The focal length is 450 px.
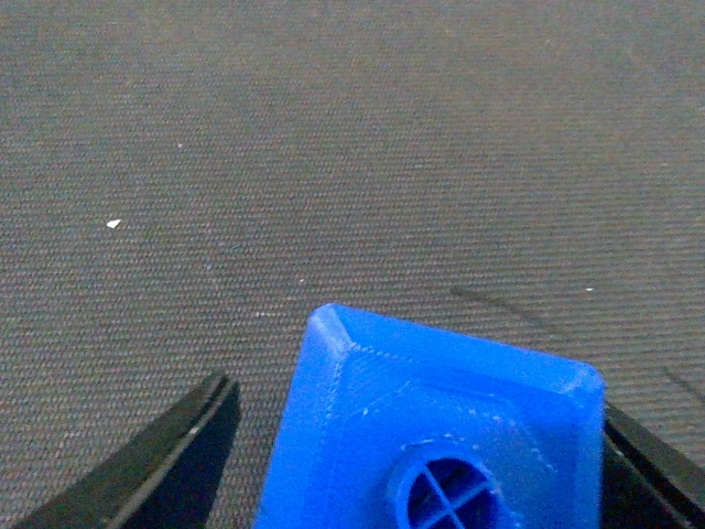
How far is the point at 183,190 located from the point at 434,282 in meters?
0.092

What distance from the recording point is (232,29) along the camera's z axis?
0.187 m

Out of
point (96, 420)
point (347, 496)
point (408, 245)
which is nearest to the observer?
point (347, 496)

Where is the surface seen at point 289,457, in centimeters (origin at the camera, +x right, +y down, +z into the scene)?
(-1.2, 2.9, 7.2)

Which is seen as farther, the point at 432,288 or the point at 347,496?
the point at 432,288

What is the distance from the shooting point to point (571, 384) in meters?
0.071

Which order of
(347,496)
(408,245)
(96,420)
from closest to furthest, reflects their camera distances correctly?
(347,496), (96,420), (408,245)

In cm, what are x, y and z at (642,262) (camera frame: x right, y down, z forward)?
(9.7, -0.5, 15.3)

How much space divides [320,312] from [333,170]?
0.092 meters

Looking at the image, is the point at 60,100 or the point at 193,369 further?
the point at 60,100

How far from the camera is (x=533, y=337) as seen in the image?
138mm

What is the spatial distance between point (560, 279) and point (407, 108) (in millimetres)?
88

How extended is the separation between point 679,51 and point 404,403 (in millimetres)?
224

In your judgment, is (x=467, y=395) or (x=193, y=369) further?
(x=193, y=369)

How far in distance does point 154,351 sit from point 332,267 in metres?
0.059

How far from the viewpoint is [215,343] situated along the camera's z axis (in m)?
0.133

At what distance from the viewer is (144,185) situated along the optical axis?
15.5 cm

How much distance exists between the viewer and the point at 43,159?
0.513 feet

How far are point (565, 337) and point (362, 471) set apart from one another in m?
0.097

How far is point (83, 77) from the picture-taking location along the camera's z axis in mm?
172

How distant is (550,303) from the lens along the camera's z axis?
143 mm

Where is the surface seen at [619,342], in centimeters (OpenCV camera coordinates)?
(8.2, 2.1, 14.0)

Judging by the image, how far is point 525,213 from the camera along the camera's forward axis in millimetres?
158
